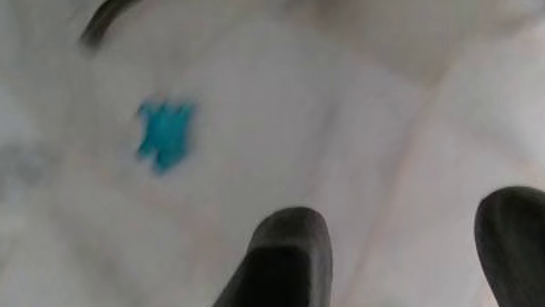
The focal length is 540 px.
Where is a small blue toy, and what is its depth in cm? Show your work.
Location: (166, 142)
Endpoints: (166, 101), (166, 171)
Span in the image = 171 − 101 = 70 px
Physical span ≈ 9.1 cm
Depth = focal length × physical span ÷ span in the image = 540 × 9.1 ÷ 70 = 70.2 cm
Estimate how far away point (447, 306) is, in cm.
63.7
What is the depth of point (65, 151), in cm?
69.9
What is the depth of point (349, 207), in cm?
65.6
